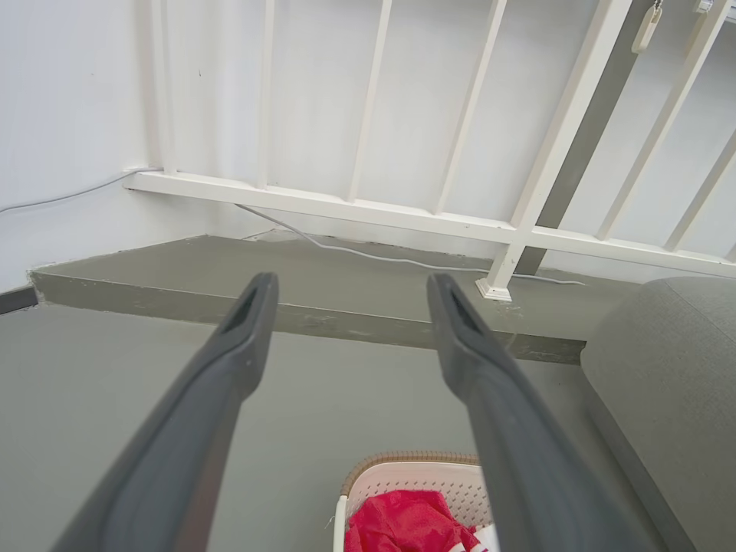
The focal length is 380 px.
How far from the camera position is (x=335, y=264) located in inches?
35.39

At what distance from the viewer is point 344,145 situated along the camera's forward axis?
93.6cm

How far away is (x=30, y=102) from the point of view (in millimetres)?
518

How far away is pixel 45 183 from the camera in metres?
0.590

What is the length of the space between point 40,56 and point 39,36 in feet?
0.091

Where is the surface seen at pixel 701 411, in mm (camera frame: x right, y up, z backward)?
(417, -169, -485)

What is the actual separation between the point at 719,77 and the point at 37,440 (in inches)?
59.00

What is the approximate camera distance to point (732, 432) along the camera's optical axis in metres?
0.447

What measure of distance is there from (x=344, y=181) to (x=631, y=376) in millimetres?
727

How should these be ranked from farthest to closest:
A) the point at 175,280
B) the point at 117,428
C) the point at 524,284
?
the point at 524,284 > the point at 175,280 > the point at 117,428

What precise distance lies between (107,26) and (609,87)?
101.0cm

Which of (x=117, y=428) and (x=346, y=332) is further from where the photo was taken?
(x=346, y=332)

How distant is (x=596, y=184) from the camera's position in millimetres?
1001

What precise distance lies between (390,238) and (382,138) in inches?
10.55

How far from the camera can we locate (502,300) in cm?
91.2

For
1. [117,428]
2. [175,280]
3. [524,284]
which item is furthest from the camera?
[524,284]

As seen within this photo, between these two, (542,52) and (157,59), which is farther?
(542,52)

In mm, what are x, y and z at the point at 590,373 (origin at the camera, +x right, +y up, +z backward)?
(388, -170, -682)

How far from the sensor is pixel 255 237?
93.4 cm

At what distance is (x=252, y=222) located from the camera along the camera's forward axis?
0.918 meters

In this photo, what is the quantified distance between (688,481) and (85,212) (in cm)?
103.1

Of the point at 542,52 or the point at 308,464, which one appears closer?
the point at 308,464

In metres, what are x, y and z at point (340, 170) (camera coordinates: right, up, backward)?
(-0.072, 0.276, -0.970)
